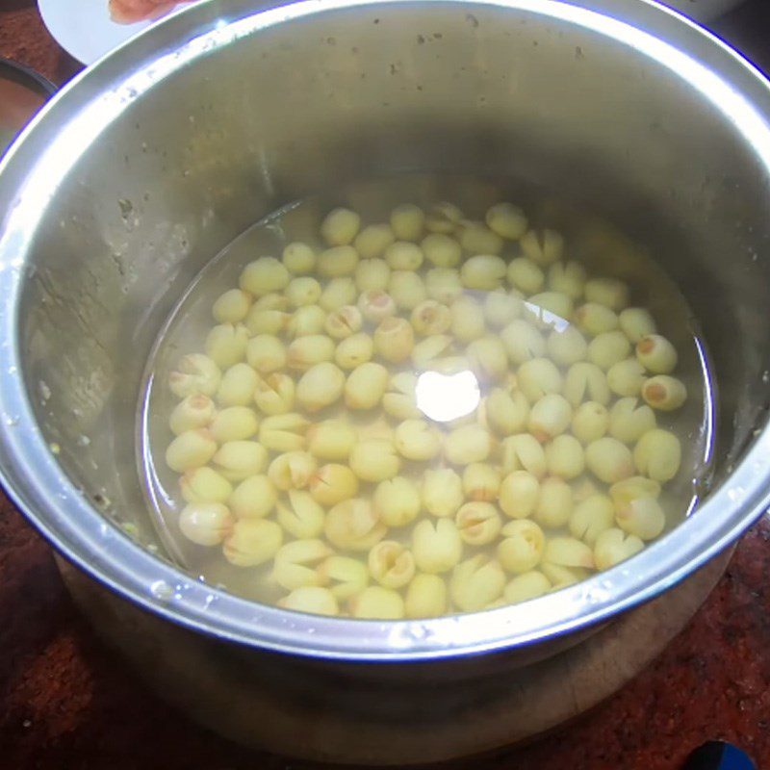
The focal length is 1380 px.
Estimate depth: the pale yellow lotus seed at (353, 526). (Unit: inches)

It's roughly 14.8 inches from the lens.

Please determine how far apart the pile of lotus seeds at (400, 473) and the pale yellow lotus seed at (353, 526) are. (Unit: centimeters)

They're about 2.5 centimeters apart.

